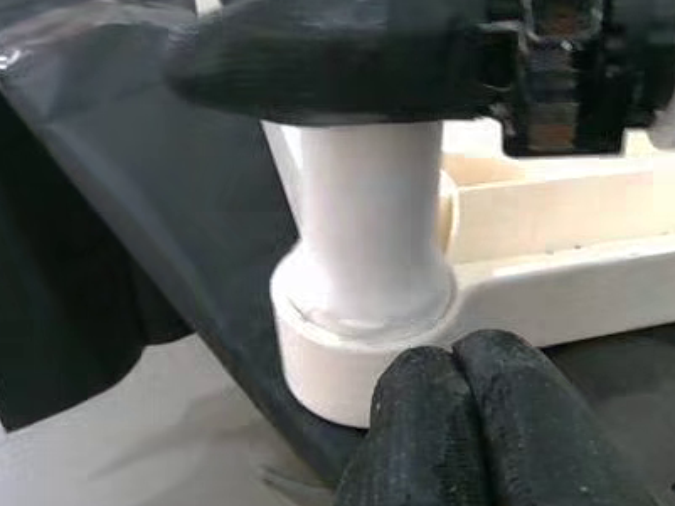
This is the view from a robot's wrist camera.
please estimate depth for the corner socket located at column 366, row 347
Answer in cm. about 19.8 cm
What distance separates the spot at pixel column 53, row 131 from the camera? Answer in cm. about 39.0 cm
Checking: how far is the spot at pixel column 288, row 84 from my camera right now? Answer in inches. about 5.1 in
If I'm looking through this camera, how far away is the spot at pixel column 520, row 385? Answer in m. about 0.072 m
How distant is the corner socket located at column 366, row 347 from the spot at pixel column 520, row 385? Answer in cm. about 12.6 cm
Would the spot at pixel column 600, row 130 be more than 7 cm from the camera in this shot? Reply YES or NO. YES
